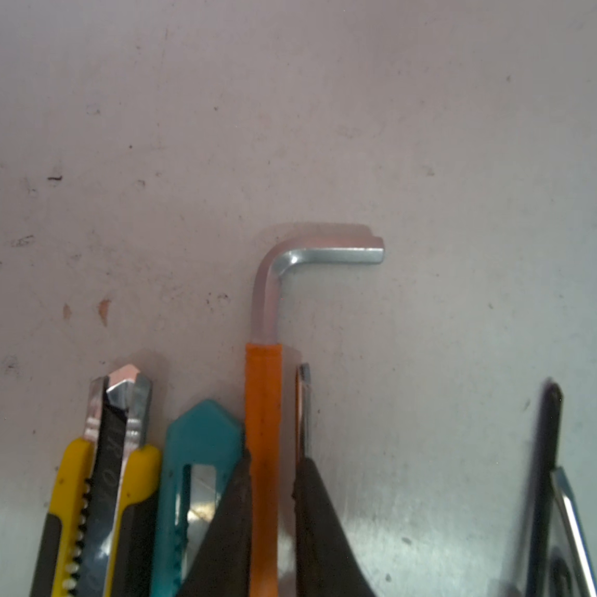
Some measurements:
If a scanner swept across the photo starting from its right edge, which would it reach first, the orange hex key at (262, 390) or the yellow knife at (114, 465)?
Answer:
The orange hex key.
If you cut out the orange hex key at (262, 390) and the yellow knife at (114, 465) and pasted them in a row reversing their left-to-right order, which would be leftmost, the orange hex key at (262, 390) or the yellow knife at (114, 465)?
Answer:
The orange hex key.
